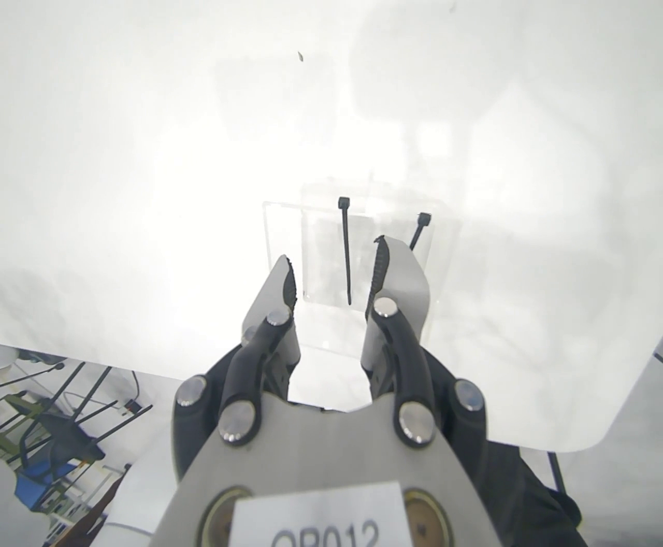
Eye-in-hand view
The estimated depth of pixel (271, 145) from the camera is 14 centimeters.
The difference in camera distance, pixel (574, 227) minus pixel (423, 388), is 6 centimeters.
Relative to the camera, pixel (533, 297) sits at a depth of 14 centimeters.
